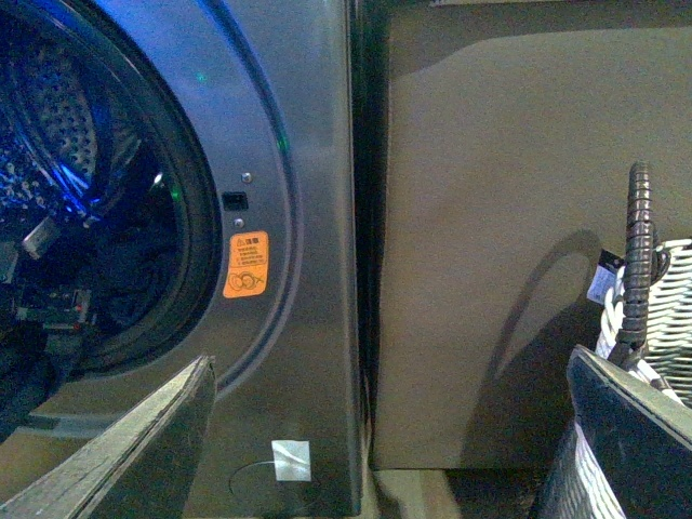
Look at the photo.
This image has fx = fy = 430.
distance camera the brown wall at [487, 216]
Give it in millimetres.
351 mm.

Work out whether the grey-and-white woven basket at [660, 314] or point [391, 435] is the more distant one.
Point [391, 435].

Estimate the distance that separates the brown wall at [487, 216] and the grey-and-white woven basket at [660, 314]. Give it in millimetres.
165 mm.

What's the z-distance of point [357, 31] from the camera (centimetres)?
29.1 cm.

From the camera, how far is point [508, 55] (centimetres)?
28.8 cm.

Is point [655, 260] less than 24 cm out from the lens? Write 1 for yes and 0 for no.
0

